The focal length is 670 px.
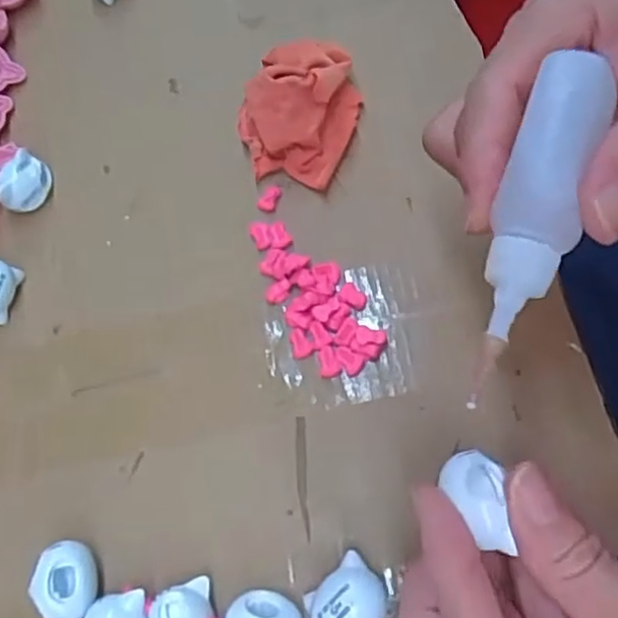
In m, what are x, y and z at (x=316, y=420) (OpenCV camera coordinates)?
(0.003, 0.042, 0.265)

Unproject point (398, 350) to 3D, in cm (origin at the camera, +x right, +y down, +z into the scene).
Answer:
(3.6, 1.6, 26.9)

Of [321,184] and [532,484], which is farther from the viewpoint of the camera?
[321,184]

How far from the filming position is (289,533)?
0.824 feet

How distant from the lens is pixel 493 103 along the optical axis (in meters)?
0.18

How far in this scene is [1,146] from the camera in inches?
12.48

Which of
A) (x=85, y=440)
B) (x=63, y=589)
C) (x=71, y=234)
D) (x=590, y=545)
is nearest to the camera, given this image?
(x=590, y=545)

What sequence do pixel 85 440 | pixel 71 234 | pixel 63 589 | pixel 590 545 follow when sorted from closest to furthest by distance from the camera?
1. pixel 590 545
2. pixel 63 589
3. pixel 85 440
4. pixel 71 234

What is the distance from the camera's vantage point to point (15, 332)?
0.968ft

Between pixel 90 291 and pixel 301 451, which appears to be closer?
pixel 301 451

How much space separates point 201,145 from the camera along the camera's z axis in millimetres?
313

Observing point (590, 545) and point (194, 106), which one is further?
point (194, 106)

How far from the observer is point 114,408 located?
27.8cm

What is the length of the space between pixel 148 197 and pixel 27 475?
0.416 feet

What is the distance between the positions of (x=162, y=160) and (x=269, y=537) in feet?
0.57

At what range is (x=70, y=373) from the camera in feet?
0.94

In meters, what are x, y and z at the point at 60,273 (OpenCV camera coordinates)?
(-0.110, -0.016, 0.301)

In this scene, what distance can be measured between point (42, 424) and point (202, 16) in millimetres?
213

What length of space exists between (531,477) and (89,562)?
15.6cm

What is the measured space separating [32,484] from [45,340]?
0.194 feet

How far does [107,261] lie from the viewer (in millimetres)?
301

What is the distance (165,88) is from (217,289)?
0.370 ft

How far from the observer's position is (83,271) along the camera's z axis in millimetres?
300
